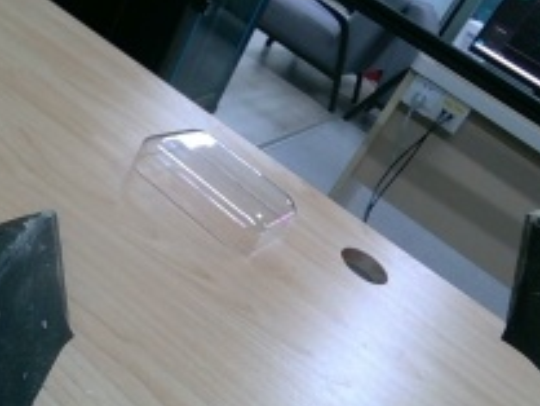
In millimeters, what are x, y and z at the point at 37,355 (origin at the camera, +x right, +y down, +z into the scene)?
(-35, 23, 83)

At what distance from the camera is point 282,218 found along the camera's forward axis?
0.481 m

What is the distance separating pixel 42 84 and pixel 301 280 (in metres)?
0.307

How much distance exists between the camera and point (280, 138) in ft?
8.354

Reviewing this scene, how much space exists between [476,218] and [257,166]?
1.094 m

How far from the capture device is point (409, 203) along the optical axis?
1.590 meters

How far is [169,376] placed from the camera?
0.997 feet

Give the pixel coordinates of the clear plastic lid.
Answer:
[213,187]

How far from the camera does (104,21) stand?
144.3cm

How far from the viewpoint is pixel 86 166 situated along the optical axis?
444mm

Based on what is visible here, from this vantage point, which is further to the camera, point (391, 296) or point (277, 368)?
point (391, 296)

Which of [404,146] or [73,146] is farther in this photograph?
[404,146]

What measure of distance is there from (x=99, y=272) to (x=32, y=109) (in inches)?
8.10

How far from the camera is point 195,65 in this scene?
5.647ft

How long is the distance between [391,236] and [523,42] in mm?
655

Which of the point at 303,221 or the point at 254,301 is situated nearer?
the point at 254,301

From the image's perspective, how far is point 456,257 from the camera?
1.562 metres

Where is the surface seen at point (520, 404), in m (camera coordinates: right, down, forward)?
(0.198, 0.160, 0.441)
